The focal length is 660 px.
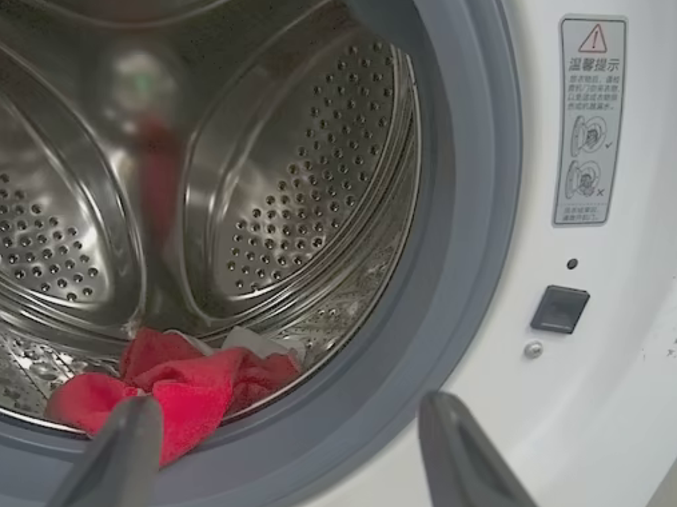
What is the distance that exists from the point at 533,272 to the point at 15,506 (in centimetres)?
25.9

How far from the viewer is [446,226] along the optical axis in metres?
0.273

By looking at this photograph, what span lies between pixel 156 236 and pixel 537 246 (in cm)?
40.9

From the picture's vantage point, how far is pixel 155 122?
563 millimetres

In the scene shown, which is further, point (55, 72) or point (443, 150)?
point (55, 72)

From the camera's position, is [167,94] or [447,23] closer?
[447,23]

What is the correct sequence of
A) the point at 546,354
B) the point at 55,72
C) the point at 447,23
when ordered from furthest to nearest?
the point at 55,72 → the point at 546,354 → the point at 447,23

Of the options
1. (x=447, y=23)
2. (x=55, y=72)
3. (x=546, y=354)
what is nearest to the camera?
(x=447, y=23)

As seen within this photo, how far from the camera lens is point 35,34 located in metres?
0.511

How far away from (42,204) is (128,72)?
144 millimetres

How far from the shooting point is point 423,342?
290 mm

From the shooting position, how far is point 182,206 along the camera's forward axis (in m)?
0.592

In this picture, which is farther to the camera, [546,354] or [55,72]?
[55,72]

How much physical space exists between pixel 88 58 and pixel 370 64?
23.0cm

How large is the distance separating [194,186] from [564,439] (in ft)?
1.277

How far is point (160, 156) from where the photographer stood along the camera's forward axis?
0.574 meters

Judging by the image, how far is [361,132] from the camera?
56.8 centimetres

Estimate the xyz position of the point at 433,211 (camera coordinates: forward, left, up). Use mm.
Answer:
(281, -40, 17)

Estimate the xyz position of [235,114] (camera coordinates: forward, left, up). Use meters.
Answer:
(0.560, 0.087, 0.118)

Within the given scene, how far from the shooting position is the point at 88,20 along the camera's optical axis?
51.4cm

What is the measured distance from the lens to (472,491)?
3.21 inches

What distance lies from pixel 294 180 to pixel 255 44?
0.119m

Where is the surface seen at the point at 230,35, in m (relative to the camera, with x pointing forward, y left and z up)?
(0.532, 0.087, 0.175)
